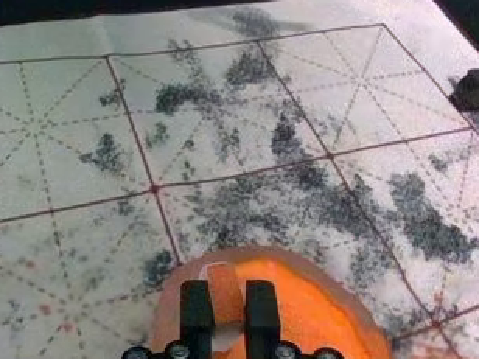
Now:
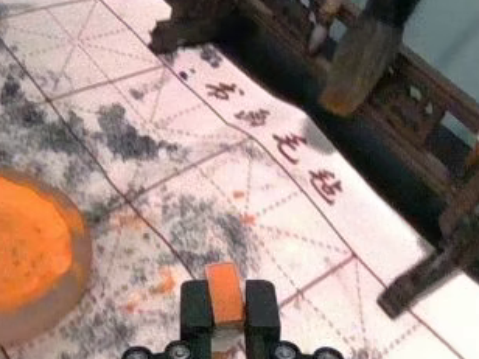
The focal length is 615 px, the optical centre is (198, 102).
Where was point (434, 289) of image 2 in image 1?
out of view
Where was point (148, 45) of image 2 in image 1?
[450, 98]
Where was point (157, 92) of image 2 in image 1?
[464, 165]
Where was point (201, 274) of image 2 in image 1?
out of view
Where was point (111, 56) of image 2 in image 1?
[403, 106]
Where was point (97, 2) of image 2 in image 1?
[383, 31]
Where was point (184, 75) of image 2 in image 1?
out of view
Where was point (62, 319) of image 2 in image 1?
out of view
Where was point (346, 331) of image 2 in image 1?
out of view
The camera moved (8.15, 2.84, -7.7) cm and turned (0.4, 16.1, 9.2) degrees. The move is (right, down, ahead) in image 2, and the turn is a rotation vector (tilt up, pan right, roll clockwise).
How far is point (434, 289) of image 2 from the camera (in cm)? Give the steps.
Same point in image 1: out of view, so can't triangulate
Estimated depth ≈ 35.0 cm
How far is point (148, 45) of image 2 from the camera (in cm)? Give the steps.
Same point in image 1: (450, 98)
Lens distortion: small
Corrected for the turn = (450, 98) rotated by (-0.4, -16.1, -9.2) degrees = (262, 78)
Parallax in x = 262 − 148 = 114 px
Pixels from centre = 262 − 198 = 64 px
Depth = (focal length × move right − pixels from centre × move ahead) ÷ parallax = (615 × 8.15 − 64 × (-7.7)) ÷ 114 = (5012.25 − (-492.8)) ÷ 114 = 5505.05 ÷ 114 = 48.3 cm
